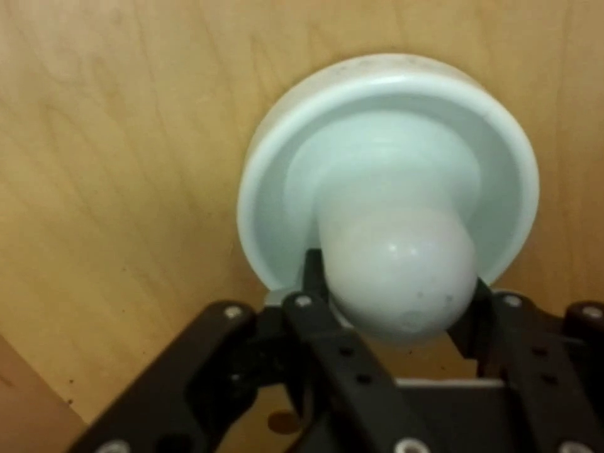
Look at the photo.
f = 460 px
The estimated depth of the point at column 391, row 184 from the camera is 14.7cm.
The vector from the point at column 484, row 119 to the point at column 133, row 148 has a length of 12.0cm.
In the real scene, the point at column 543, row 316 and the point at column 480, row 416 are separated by 5.3cm, point to point.
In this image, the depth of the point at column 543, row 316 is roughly 12.8cm.
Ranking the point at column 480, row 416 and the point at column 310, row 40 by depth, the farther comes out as the point at column 310, row 40.
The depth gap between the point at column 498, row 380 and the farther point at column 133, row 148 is 6.7cm.
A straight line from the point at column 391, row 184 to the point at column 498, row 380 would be 6.7cm long.
